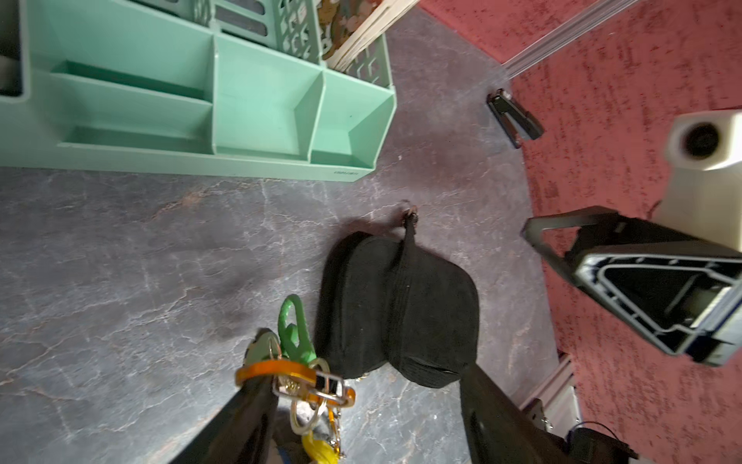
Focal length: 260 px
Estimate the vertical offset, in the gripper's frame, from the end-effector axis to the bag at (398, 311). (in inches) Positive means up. -4.4
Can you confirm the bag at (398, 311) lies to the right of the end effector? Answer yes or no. Yes
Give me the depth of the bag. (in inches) 11.0
